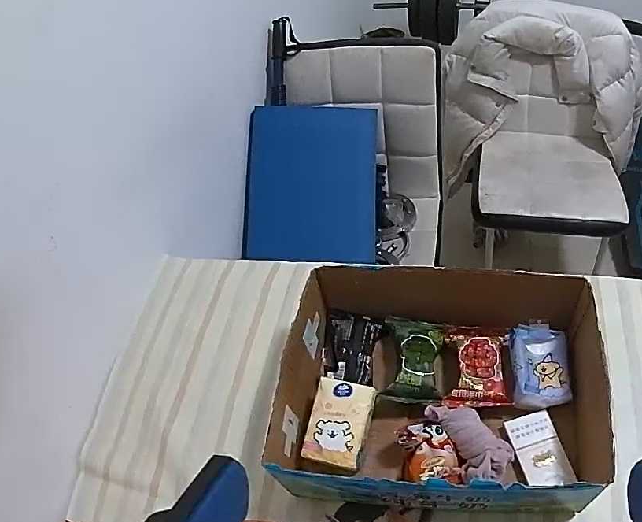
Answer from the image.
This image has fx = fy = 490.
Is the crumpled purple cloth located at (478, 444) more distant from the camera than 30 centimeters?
yes
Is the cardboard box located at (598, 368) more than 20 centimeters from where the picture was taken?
yes
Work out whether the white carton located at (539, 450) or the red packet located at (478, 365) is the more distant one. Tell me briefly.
Probably the red packet.
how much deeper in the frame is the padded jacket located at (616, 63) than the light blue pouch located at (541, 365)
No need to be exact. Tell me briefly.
The gap is 60 centimeters.
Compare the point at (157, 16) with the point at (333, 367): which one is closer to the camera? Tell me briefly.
The point at (333, 367) sits closer.
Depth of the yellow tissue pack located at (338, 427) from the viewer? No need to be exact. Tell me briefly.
49 centimeters, roughly.
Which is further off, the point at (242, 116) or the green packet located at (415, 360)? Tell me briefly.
The more distant is the point at (242, 116).
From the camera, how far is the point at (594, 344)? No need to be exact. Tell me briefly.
46 centimeters, roughly.
